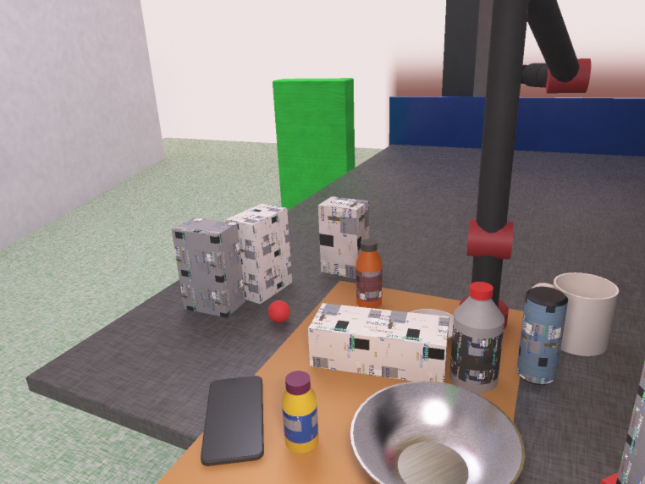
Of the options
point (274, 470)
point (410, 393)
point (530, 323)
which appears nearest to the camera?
point (274, 470)

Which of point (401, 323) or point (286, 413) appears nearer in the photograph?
point (286, 413)

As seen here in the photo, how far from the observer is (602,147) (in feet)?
6.45

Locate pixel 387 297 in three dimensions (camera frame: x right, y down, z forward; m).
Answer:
(0.125, 0.107, 0.977)

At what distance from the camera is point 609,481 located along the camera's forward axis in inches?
21.69

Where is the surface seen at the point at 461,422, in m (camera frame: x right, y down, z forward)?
(0.173, 0.225, 0.631)

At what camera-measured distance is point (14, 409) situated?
172.1 centimetres

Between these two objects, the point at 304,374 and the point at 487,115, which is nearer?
the point at 304,374

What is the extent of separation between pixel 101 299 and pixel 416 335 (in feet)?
6.88

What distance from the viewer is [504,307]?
85.7 centimetres

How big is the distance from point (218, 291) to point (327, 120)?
1194 millimetres

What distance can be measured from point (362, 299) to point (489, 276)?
0.23 metres

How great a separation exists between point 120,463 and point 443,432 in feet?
3.95

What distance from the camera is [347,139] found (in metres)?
1.95

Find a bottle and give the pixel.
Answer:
[300,413]

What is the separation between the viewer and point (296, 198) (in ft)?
7.01

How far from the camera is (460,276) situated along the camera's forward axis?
1051 mm

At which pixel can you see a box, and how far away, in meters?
(342, 233), 1.034 meters

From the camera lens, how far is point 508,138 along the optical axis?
0.74 m
